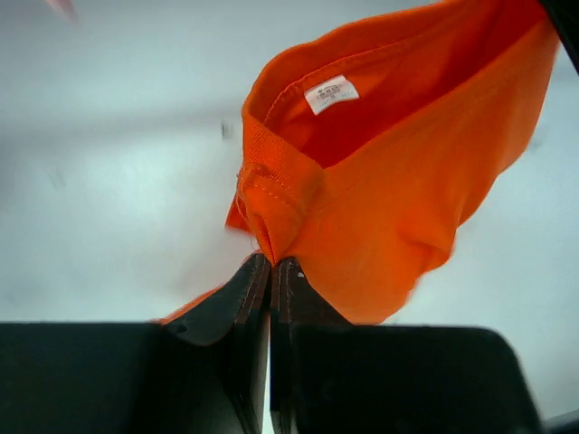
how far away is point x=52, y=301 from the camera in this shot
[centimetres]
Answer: 39 cm
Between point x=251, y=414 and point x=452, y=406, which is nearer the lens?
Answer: Point x=452, y=406
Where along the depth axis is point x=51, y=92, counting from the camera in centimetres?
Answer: 41 cm
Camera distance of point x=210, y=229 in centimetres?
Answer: 42 cm
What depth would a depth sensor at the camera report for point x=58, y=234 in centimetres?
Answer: 40 cm
